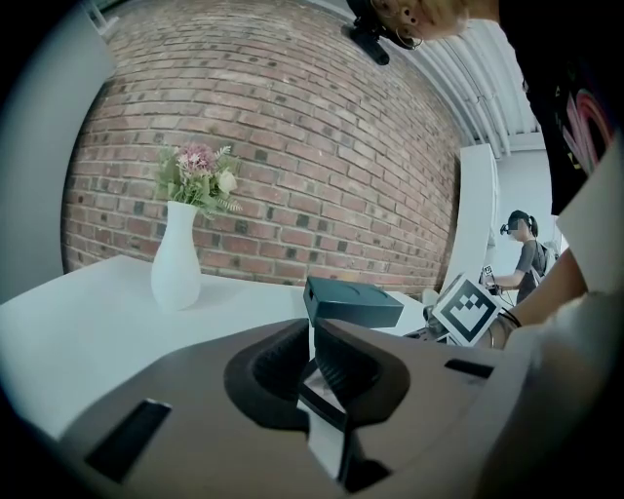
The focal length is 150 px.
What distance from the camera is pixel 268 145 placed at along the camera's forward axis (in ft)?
1.376

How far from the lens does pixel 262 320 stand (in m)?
0.293

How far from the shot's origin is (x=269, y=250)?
0.490 m

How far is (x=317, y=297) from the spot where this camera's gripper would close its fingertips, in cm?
21.0

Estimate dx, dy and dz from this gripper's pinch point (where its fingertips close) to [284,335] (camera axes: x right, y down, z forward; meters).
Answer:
(-0.024, -0.005, -0.036)

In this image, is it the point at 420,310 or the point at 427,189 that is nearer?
the point at 420,310

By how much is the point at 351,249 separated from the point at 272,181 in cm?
40.6

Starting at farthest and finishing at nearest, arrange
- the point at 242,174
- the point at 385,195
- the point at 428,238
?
the point at 428,238
the point at 385,195
the point at 242,174

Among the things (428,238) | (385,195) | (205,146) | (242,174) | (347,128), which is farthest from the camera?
(428,238)

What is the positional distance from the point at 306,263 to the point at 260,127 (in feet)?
1.675

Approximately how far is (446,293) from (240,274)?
52.4cm

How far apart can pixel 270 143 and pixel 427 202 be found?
0.933 m

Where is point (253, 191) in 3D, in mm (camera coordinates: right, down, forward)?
(-193, -183, 433)

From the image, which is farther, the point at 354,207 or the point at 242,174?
the point at 354,207

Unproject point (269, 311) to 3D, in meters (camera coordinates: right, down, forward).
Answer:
(-0.106, 0.151, 0.332)

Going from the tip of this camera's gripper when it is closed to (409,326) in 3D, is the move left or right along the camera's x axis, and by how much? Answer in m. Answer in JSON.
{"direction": "right", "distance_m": 0.291}

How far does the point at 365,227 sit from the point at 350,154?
314mm

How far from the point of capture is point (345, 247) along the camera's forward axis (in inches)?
23.62

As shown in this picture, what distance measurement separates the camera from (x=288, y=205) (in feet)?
1.591

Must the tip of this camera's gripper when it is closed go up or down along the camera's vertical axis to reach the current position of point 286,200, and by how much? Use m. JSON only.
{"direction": "up", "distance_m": 0.217}

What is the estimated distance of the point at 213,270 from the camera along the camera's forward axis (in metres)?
0.430

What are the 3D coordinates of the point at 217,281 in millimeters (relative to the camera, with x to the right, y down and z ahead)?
(-297, 101, 406)

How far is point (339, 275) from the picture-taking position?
61.6cm

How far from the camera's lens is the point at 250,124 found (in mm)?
381

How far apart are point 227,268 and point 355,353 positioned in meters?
0.493

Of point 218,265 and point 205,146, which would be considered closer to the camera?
point 205,146

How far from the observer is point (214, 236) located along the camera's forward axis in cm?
41.6
